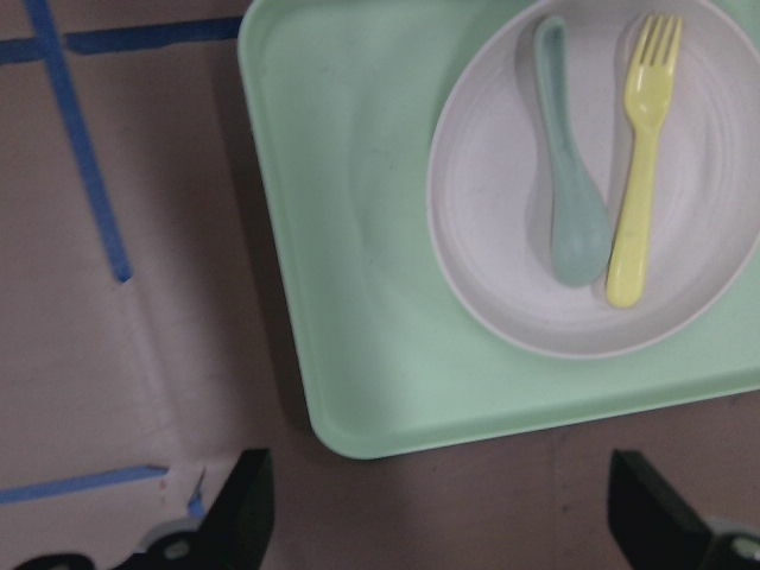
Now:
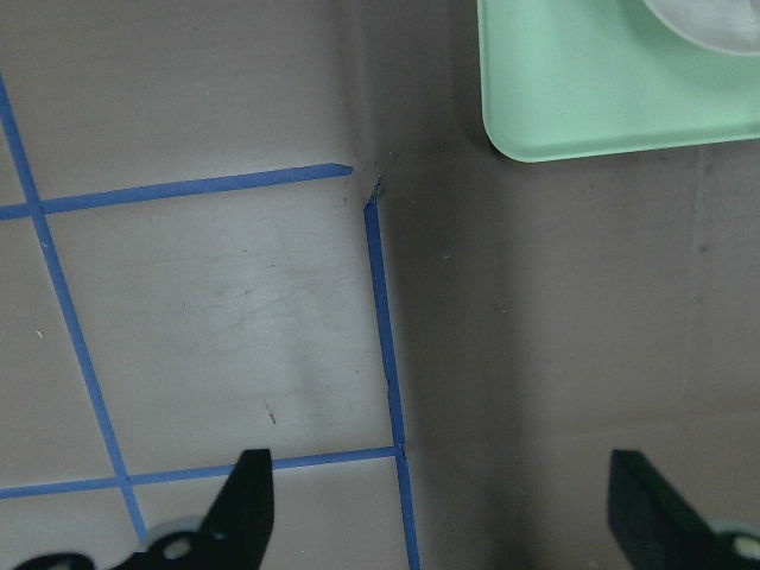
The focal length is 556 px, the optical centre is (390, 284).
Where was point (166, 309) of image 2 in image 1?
out of view
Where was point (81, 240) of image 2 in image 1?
out of view
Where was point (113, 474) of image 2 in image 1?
out of view
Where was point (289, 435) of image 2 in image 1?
out of view
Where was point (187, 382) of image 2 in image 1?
out of view
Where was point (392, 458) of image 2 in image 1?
out of view
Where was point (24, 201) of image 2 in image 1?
out of view
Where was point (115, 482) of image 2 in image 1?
out of view
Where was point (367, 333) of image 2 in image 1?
out of view
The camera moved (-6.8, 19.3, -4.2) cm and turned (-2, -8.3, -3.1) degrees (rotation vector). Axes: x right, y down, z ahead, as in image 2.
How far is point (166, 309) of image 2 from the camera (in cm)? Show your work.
Same point in image 1: out of view, so can't triangulate
Depth ~ 42.7 cm
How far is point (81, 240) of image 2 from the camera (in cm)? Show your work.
Same point in image 1: out of view, so can't triangulate
Depth ~ 40.9 cm
